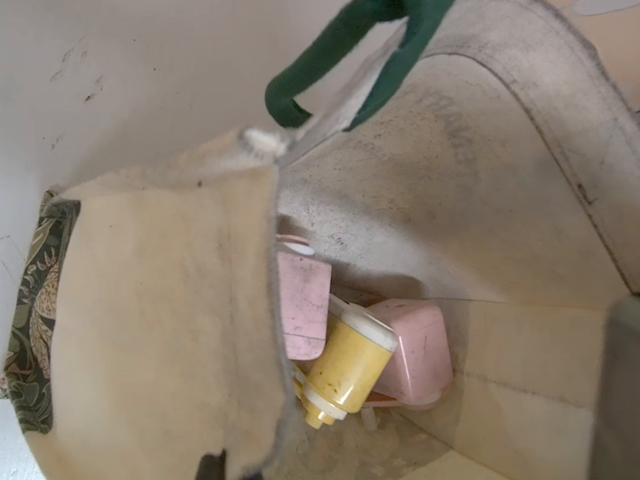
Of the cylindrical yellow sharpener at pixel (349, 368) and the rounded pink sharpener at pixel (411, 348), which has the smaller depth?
The cylindrical yellow sharpener

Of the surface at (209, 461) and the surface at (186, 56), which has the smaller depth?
The surface at (209, 461)

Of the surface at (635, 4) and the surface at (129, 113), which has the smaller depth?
The surface at (129, 113)

